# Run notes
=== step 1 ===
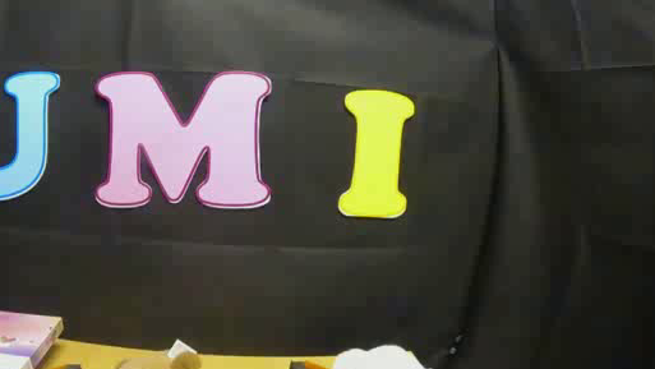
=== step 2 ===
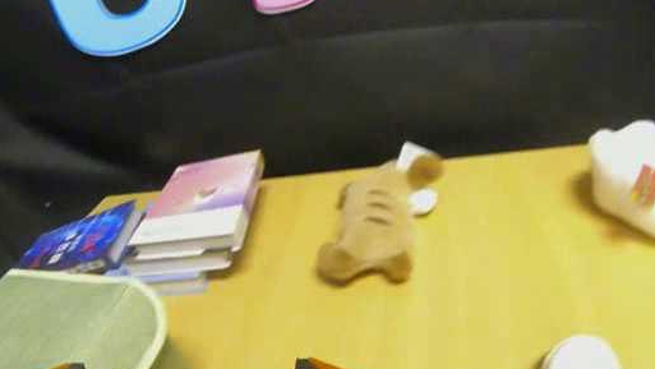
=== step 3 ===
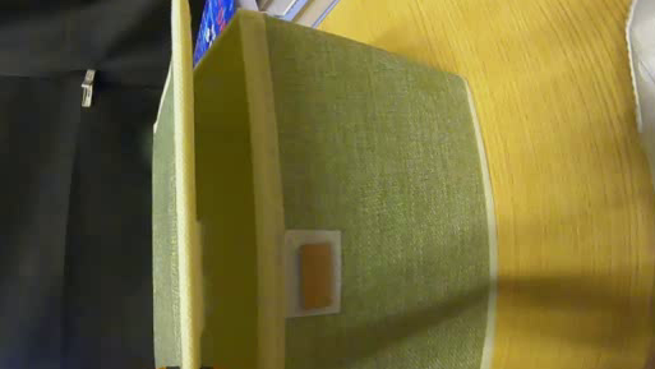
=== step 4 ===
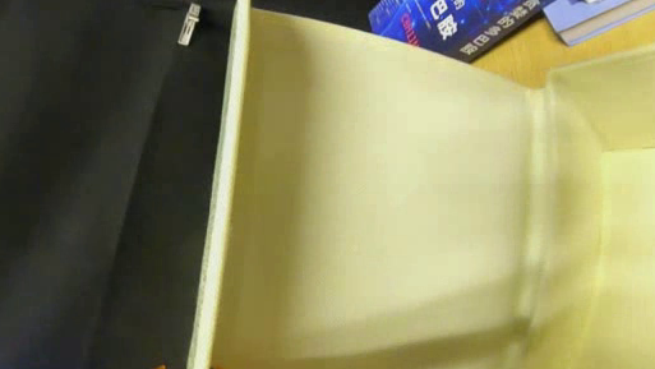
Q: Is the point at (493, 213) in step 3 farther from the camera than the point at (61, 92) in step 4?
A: No
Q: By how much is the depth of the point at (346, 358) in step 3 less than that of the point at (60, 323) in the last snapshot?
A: 50.2cm
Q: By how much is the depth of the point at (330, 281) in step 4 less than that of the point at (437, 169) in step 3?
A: 5.1cm
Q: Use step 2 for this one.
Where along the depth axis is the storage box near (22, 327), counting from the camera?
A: ~34.6cm
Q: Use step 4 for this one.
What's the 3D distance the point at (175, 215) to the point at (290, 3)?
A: ~59.8cm
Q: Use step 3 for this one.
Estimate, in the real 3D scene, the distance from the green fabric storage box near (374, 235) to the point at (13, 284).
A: ~102.9cm
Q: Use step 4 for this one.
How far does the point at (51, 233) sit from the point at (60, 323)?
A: ~22.1cm
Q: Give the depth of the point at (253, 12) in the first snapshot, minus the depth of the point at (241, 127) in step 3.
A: 70.2cm
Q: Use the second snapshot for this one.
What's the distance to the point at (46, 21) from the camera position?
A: ~70.0cm
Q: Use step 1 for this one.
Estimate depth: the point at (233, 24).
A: ~85.8cm
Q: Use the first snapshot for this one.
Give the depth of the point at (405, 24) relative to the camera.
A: ~97.5cm
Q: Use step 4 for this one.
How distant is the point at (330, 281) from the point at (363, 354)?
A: ~4.6cm
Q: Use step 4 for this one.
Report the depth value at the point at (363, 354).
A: ~18.3cm
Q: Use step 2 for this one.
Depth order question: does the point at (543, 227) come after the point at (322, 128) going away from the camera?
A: No
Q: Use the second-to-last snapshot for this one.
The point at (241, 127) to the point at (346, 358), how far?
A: ~12.3cm
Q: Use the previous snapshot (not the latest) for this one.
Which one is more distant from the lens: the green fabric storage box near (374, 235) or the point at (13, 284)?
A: The point at (13, 284)
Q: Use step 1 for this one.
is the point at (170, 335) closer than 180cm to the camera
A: Yes
